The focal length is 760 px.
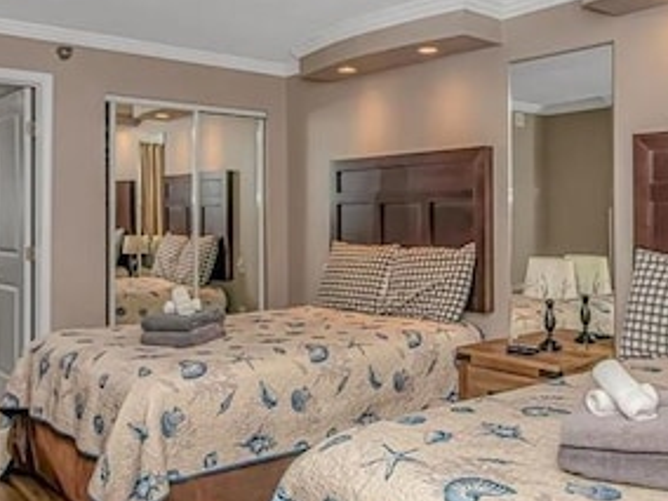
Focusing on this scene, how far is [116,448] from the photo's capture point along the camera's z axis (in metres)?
2.89

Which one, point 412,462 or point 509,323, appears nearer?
point 412,462

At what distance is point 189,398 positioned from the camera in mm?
2962

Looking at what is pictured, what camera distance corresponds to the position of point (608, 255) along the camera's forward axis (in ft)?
11.6

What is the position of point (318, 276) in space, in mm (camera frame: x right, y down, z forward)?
(-101, 173, 5455)

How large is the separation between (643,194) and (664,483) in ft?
6.69

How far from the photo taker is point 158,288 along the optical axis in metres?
5.21

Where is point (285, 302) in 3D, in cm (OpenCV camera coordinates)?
(-35, 37, 575)

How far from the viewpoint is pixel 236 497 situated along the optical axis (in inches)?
124

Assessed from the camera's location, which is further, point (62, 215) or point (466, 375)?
point (62, 215)

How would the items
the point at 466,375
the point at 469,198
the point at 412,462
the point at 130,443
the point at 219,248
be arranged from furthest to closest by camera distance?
1. the point at 219,248
2. the point at 469,198
3. the point at 466,375
4. the point at 130,443
5. the point at 412,462

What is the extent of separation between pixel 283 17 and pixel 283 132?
1.48m

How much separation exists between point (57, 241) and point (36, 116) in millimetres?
780

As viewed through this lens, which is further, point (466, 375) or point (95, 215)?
point (95, 215)

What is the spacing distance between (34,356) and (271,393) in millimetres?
1281

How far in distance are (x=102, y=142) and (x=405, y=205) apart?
199cm

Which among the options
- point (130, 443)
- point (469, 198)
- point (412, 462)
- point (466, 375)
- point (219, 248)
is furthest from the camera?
point (219, 248)

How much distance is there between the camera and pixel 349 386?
11.3ft

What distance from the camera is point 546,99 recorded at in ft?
12.8

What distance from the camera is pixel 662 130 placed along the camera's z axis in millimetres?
3321

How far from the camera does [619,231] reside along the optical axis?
11.5 feet

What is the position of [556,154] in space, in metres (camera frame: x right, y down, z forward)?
(1.15, -0.50, 3.84)

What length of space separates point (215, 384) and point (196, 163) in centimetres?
262
